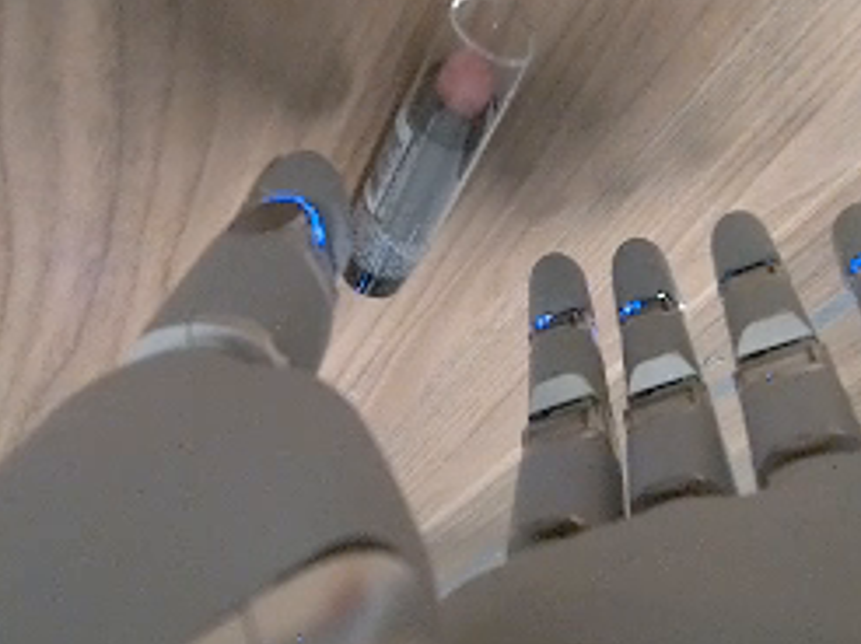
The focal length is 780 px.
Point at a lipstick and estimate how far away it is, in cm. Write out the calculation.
Pixel: (428, 145)
Edges: (360, 295), (503, 10)
Apparent span = √((503 - 360)² + (295 - 10)²) = 319 px
Real span ≈ 7.2 cm
Distance = focal length × real span / apparent span = 780 × 7.2 / 319 = 17.6 cm
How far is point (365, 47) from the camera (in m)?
0.157
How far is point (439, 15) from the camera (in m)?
0.155
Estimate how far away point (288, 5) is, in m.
0.145
